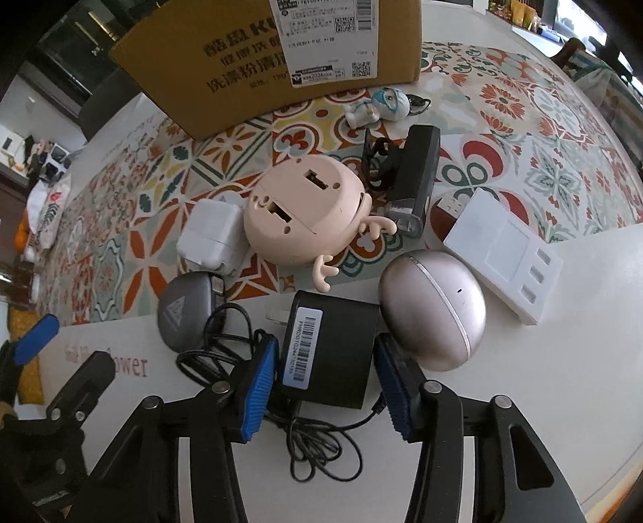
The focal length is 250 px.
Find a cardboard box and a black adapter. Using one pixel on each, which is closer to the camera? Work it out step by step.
Cardboard box: pixel (201, 82), depth ≈ 13.6 cm
Black adapter: pixel (326, 349), depth ≈ 10.5 cm
Depths: 10.5 < 13.6
Closer to the camera: black adapter
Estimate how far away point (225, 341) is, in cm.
14.6
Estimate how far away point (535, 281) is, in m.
0.099
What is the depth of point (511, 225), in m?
0.108
